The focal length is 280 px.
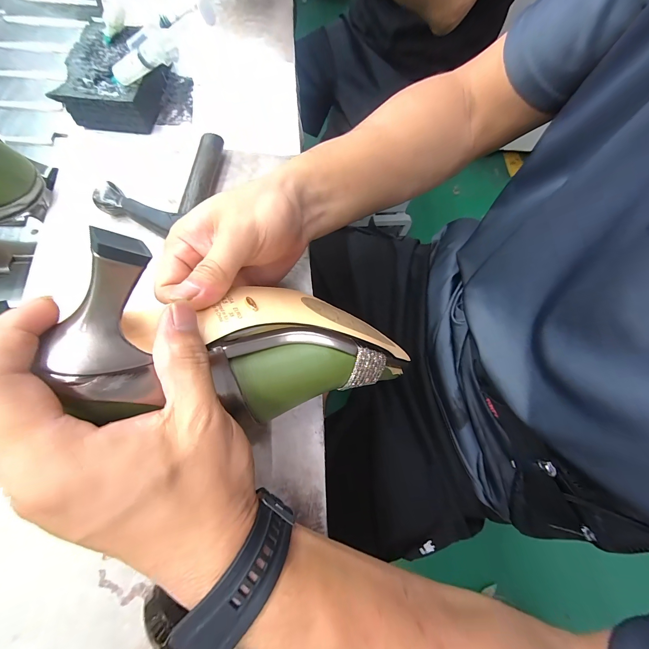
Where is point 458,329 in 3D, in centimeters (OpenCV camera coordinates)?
(15.2, 0.6, 31.1)

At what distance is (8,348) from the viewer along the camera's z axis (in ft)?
0.36

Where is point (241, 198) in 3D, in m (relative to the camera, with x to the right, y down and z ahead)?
(-0.056, -0.084, 0.185)

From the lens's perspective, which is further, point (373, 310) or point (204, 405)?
point (373, 310)

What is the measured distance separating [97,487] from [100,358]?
0.179ft

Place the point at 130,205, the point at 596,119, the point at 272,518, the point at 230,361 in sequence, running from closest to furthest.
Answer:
the point at 272,518
the point at 230,361
the point at 596,119
the point at 130,205

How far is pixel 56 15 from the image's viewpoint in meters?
0.46

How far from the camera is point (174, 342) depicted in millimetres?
135

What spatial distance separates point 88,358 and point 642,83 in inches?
13.57

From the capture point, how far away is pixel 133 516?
109 mm

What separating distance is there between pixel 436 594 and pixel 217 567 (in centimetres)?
13.9

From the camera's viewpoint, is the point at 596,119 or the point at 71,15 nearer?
the point at 596,119

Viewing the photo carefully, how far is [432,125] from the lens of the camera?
26.3 cm

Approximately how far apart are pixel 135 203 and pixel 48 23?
0.50 meters

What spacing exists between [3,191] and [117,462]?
291 millimetres

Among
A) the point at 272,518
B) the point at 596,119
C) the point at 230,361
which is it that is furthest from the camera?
the point at 596,119

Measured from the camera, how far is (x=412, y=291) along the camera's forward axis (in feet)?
1.40

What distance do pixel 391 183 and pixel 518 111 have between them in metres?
0.13

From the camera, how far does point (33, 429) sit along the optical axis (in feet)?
0.33

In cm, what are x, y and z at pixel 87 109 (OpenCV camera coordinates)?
(-24.3, -22.1, 28.3)

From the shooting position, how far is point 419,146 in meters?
0.27

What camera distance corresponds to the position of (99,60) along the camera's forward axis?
0.30 m
